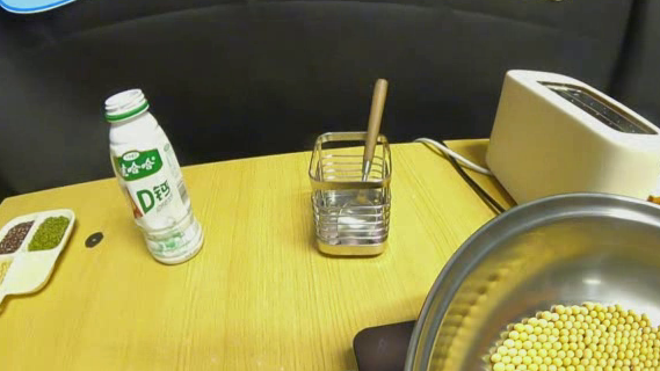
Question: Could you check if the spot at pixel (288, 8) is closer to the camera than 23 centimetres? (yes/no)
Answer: no

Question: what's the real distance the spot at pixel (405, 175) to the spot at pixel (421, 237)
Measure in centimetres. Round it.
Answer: 14

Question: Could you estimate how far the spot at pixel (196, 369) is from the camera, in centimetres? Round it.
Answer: 27

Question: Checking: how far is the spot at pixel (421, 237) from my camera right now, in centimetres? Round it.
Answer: 39

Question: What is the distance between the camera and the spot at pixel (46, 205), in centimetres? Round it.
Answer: 50

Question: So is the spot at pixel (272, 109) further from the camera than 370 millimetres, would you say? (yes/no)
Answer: yes

